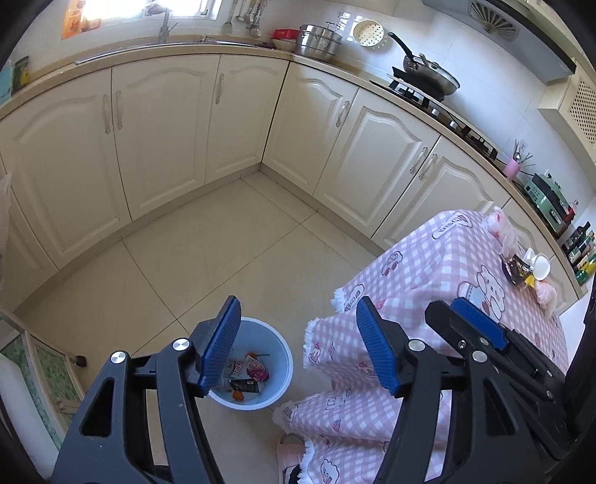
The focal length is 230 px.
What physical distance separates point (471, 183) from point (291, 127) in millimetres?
941

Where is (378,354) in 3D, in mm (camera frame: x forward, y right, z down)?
(82, 33, 45)

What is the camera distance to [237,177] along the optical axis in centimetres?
131.2

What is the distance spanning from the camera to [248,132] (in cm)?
110.5

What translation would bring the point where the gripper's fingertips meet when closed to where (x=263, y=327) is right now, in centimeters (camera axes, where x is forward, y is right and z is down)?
(44.0, -8.9, 18.7)

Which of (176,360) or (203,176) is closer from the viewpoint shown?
(176,360)

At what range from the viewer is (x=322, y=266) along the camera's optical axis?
3.638 feet

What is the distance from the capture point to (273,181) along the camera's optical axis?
1.42 m

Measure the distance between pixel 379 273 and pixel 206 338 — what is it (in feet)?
1.44

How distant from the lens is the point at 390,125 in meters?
0.84

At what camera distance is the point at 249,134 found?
1122mm

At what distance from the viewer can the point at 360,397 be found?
36.3 cm

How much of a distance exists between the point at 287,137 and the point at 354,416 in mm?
1265

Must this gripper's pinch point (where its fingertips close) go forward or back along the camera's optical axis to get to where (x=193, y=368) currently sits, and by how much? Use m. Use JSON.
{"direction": "back", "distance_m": 0.066}

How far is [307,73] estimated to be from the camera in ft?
3.00

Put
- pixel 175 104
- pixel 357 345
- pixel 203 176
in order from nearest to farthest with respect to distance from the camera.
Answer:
pixel 357 345 → pixel 175 104 → pixel 203 176

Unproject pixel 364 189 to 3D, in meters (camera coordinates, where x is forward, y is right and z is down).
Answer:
(1.091, 0.331, -0.260)

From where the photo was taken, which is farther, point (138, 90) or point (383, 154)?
point (383, 154)

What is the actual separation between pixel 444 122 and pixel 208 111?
102.7cm

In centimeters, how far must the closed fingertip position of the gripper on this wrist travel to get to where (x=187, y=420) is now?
9.5

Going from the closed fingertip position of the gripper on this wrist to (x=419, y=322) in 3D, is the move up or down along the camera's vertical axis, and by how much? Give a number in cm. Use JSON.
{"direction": "down", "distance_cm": 6.5}

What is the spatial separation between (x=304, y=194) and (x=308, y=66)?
2.420 feet

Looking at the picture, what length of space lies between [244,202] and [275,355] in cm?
85.0

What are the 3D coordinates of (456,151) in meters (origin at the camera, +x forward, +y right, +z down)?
(0.721, 0.648, -0.370)

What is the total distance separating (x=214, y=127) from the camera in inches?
35.51

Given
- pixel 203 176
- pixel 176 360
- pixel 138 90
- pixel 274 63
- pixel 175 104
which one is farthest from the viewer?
pixel 203 176

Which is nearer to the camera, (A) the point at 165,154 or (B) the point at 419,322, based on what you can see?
(B) the point at 419,322
